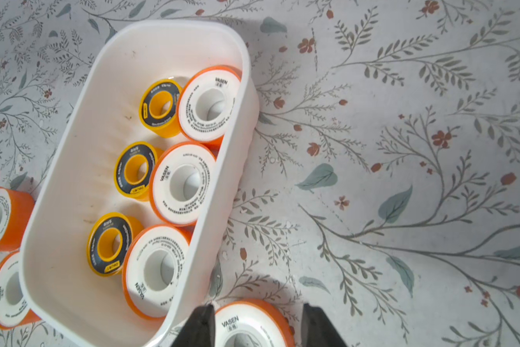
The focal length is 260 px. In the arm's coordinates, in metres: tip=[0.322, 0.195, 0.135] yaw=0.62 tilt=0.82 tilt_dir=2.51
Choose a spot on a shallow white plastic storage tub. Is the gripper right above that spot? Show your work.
Shallow white plastic storage tub: pixel (157, 49)
Going straight down, the gripper lands at: (306, 290)
Gap right in the picture ~ -0.134 m
Gap up in the picture ~ 0.213 m
Picture right, in the arm's axes = (cos(yaw), sin(yaw)) = (cos(0.62), sin(0.62)) = (0.814, 0.581)
Picture up, in the arm's axes = (-sin(yaw), cos(yaw)) = (-0.581, 0.814)
Move = gap right * picture right + gap up * picture up = -0.134 * (0.814, 0.581) + 0.213 * (-0.581, 0.814) = (-0.233, 0.096) m
New position = tip + move = (0.322, 0.195) + (-0.233, 0.096) = (0.089, 0.291) m
Distance to move = sqrt((-0.233)**2 + 0.096**2) = 0.252 m
Lined up (within 0.02 m)? 0.252 >= 0.02, so no
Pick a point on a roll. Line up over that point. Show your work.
Roll: pixel (4, 209)
Going straight down, the gripper lands at: (306, 290)
Gap right in the picture ~ -0.345 m
Gap up in the picture ~ 0.072 m
Picture right, in the arm's axes = (cos(yaw), sin(yaw)) = (cos(0.62), sin(0.62)) = (0.814, 0.581)
Picture up, in the arm's axes = (-sin(yaw), cos(yaw)) = (-0.581, 0.814)
Move = gap right * picture right + gap up * picture up = -0.345 * (0.814, 0.581) + 0.072 * (-0.581, 0.814) = (-0.323, -0.142) m
New position = tip + move = (0.322, 0.195) + (-0.323, -0.142) = (-0.001, 0.053) m
Distance to move = sqrt((-0.323)**2 + (-0.142)**2) = 0.353 m
Lined up before moving (within 0.02 m)? 0.353 >= 0.02, so no
